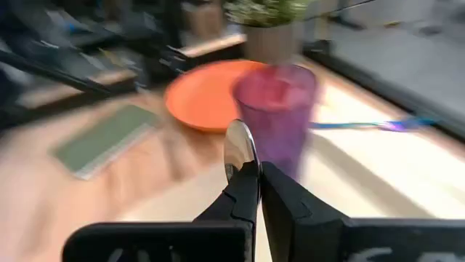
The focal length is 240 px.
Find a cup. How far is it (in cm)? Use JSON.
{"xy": [273, 92], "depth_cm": 26.3}
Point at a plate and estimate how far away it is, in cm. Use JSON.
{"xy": [199, 101], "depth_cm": 52.6}
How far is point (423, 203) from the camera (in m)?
0.290
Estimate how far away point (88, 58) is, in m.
0.817
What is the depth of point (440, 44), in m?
2.474
